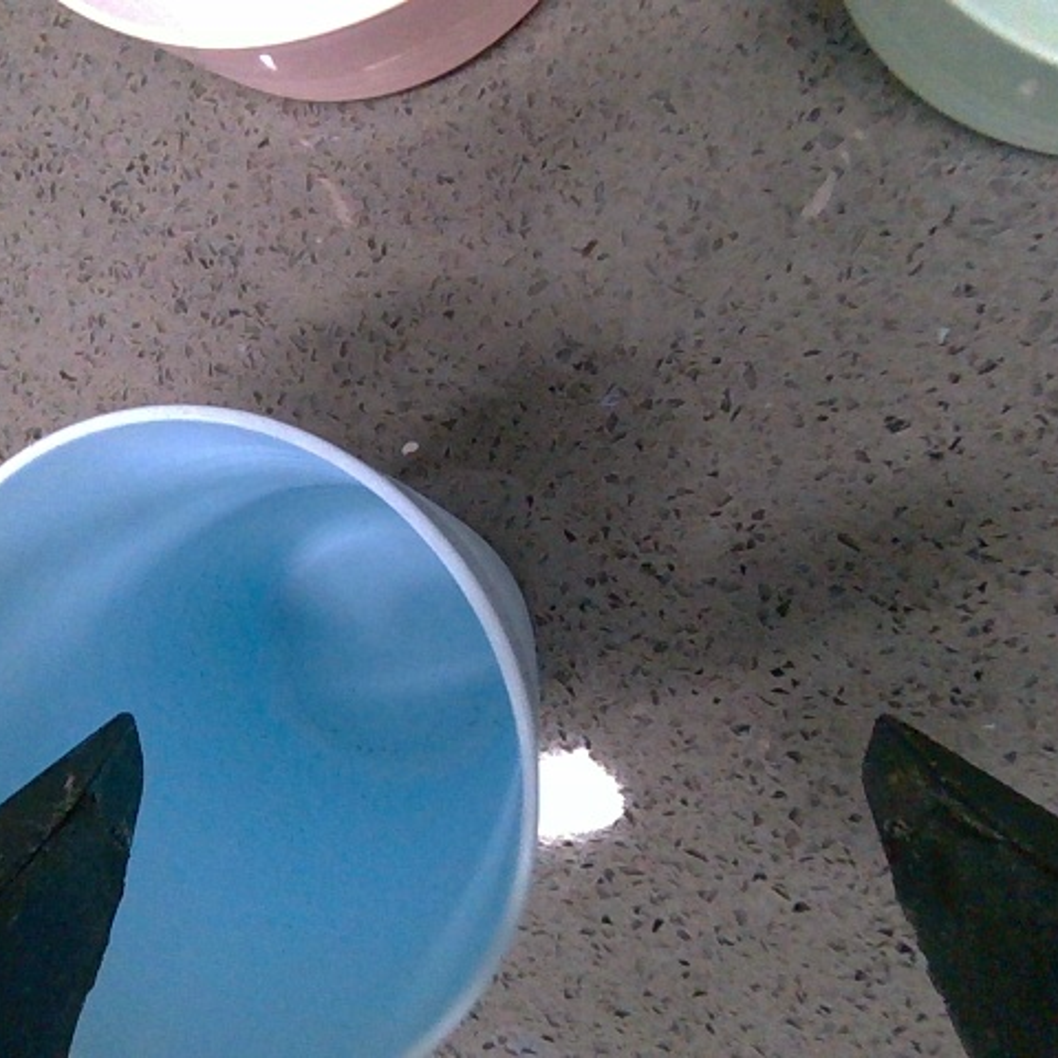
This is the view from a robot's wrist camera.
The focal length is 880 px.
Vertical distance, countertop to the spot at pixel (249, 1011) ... 0.07 m
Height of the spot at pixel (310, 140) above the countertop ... 0.00 m
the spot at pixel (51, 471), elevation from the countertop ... 0.08 m
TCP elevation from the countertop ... 0.07 m
